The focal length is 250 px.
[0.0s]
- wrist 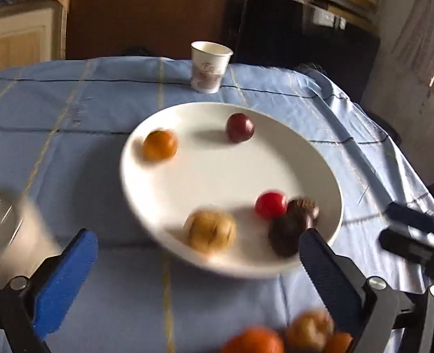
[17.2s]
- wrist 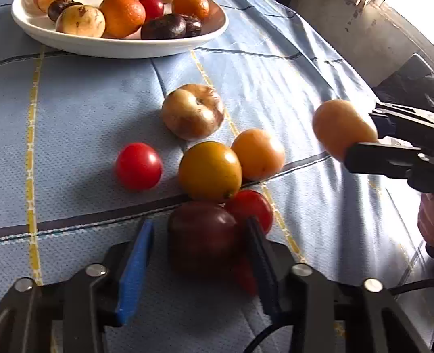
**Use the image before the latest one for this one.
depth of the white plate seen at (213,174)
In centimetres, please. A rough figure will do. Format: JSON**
{"estimate_cm": 30}

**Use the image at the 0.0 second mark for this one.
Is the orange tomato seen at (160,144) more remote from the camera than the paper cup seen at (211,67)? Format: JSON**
{"estimate": false}

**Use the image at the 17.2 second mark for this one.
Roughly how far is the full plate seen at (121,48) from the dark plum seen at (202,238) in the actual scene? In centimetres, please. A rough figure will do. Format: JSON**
{"estimate_cm": 15}

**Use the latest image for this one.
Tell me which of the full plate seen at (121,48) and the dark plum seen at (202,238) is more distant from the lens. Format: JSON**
{"estimate": "full plate"}

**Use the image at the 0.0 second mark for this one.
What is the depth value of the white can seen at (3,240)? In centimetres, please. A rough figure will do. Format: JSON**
{"estimate_cm": 10}

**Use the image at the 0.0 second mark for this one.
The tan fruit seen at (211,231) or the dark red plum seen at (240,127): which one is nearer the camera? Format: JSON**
{"estimate": "tan fruit"}

